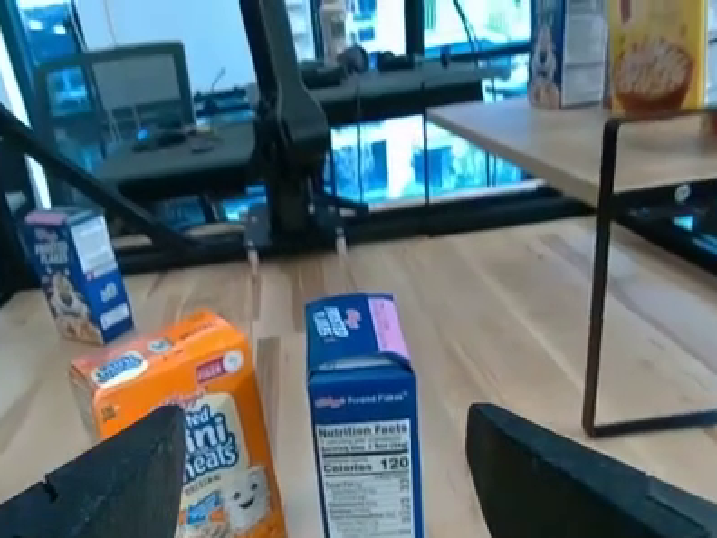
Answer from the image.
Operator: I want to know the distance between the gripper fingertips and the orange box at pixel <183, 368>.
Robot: about 14.9 cm
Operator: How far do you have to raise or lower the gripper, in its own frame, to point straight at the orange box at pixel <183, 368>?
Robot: down by 4.8 cm
